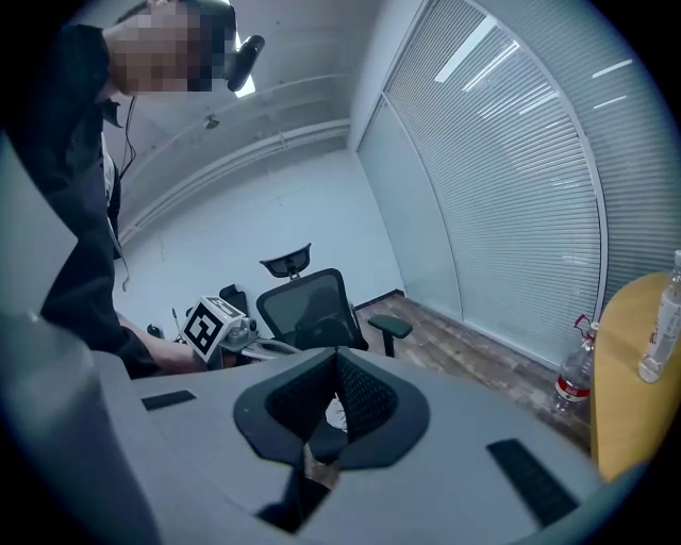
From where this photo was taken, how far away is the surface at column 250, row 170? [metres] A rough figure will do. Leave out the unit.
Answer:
2.2
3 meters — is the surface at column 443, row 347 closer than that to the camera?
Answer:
Yes.
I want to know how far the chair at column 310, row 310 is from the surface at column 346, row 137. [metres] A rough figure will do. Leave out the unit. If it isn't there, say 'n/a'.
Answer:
2.7
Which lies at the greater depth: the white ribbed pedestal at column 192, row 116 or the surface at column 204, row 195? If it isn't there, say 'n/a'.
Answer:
n/a
